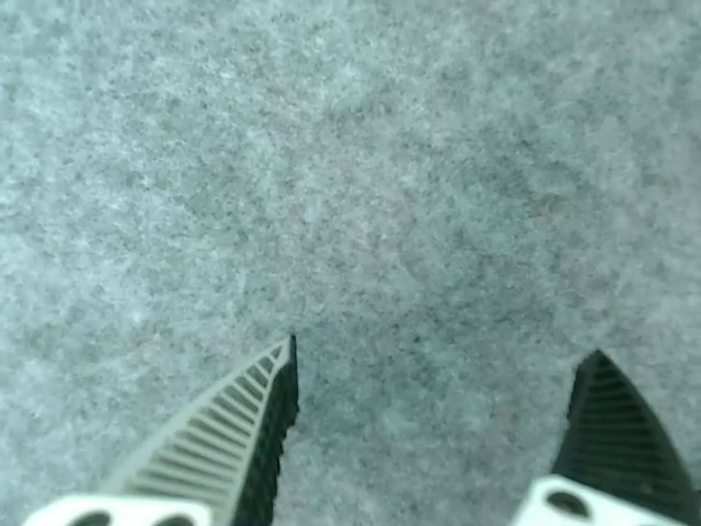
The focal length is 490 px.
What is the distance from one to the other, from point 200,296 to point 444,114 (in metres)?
0.081

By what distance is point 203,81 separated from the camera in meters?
0.123

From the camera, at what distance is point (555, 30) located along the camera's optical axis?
0.138 m

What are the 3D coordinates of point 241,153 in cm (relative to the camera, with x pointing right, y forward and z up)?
(-2.7, 12.7, 2.8)

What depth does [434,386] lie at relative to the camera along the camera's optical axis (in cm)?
14.3

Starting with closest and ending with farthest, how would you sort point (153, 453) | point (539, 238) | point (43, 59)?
point (153, 453), point (43, 59), point (539, 238)

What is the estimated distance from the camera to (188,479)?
3.11 inches

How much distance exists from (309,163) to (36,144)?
0.216 ft

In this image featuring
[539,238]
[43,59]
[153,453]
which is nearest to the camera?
[153,453]

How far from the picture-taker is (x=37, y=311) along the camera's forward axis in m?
0.124

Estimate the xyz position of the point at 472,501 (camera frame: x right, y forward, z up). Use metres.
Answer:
(0.037, 0.149, -0.072)

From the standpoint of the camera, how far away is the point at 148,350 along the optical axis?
129 mm

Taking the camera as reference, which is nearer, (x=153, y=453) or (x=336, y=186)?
(x=153, y=453)

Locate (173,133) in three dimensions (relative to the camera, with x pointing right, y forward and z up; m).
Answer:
(-0.044, 0.124, 0.032)

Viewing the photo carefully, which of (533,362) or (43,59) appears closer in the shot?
(43,59)

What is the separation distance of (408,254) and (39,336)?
0.097 m

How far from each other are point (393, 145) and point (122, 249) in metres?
0.075

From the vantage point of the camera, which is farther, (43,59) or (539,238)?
(539,238)

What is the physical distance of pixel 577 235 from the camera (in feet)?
0.475

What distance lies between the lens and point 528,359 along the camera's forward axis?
147 mm

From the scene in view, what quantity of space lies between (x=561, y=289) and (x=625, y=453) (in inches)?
2.75

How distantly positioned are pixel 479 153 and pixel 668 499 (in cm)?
9.2

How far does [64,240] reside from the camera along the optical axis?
0.123m
